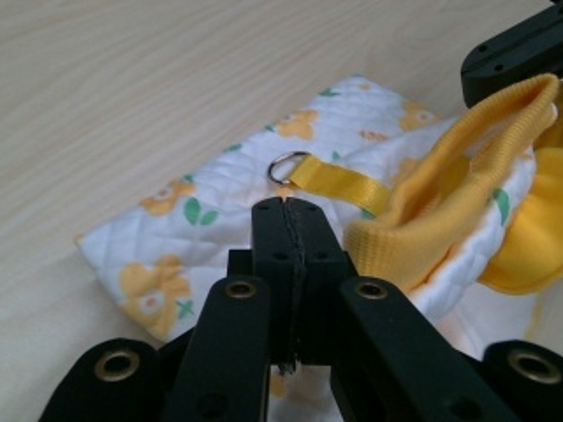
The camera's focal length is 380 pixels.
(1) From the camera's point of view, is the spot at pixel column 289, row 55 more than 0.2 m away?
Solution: yes
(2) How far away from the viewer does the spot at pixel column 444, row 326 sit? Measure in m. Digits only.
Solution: 0.192
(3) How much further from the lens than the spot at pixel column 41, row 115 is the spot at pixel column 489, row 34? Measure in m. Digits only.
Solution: 0.163
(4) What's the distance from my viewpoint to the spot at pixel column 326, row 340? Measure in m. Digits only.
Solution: 0.078
